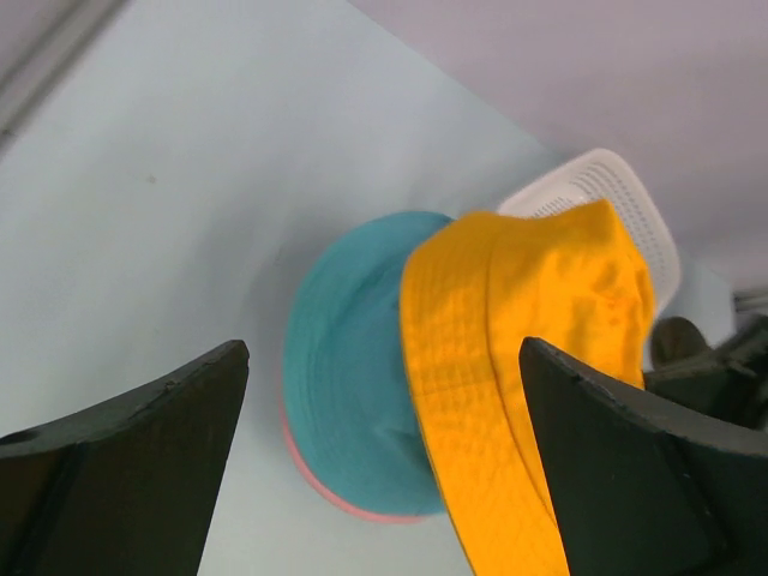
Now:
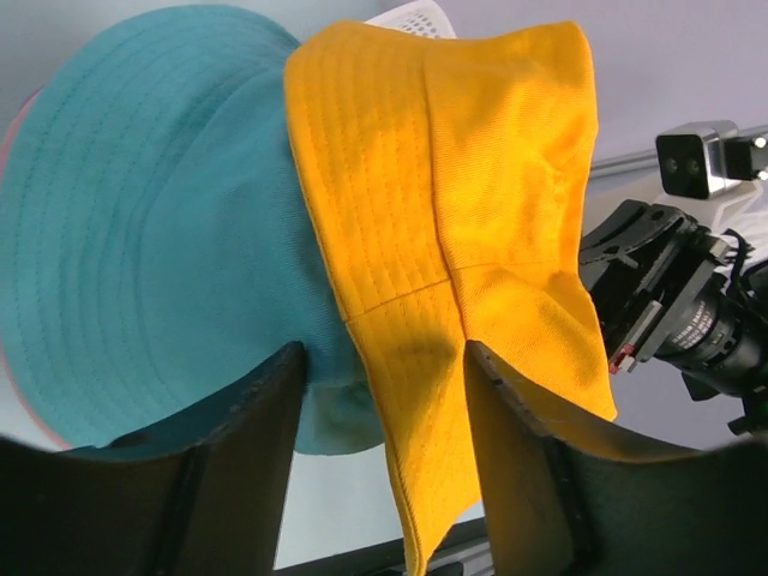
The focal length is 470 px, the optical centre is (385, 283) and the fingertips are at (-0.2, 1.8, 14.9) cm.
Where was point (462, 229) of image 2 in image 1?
[507, 346]
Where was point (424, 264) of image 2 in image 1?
[476, 367]
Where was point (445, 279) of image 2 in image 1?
[492, 377]
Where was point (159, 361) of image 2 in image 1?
[342, 422]
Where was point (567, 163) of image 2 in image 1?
[614, 295]
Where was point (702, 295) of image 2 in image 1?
out of view
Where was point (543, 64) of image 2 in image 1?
[580, 230]
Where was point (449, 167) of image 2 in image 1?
[497, 307]
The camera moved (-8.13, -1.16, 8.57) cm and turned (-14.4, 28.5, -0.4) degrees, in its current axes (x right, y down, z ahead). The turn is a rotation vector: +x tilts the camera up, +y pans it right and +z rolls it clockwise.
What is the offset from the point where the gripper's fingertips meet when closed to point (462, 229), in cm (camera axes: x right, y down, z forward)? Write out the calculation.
In image 1: (507, 346)
Lens distortion: small
Corrected for the turn = (507, 346) rotated by (14.4, -28.5, 0.4) degrees = (267, 225)
Shift in x = 267 - 462 = -195 px
Pixels from centre = 267 - 385 = -118 px
Depth = (focal length · move right - pixels from centre · move ahead) / shift = (470 · (-8.13) - (-118) · 8.57) / (-195) = (-3821.1 - (-1011.26)) / (-195) = -2809.84 / (-195) = 14.4 cm
Right of the camera = (x - centre x) · depth / focal length = (462 - 385) · 14.4 / 470 = 2.4 cm
Down from the camera = (y - centre y) · depth / focal length = (229 - 283) · 14.4 / 470 = -1.7 cm
Offset = (right, down, depth) - fingertips = (2.4, -1.7, 14.4) - (-0.2, 1.8, 14.9) = (2.6, -3.5, -0.5) cm
Between the fingers? no
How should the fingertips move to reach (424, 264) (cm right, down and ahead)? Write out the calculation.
In image 1: (476, 367)
Lens distortion: small
Corrected for the turn = (476, 367) rotated by (14.4, -28.5, 0.4) degrees = (235, 246)
Shift in x = 235 - 424 = -189 px
Pixels from centre = 235 - 385 = -150 px
Depth = (focal length · move right - pixels from centre · move ahead) / shift = (470 · (-8.13) - (-150) · 8.57) / (-189) = (-3821.1 - (-1285.5)) / (-189) = -2535.6 / (-189) = 13.4 cm
Right of the camera = (x - centre x) · depth / focal length = (424 - 385) · 13.4 / 470 = 1.1 cm
Down from the camera = (y - centre y) · depth / focal length = (264 - 283) · 13.4 / 470 = -0.5 cm
Offset = (right, down, depth) - fingertips = (1.1, -0.5, 13.4) - (-0.2, 1.8, 14.9) = (1.3, -2.3, -1.5) cm
Between the fingers? no
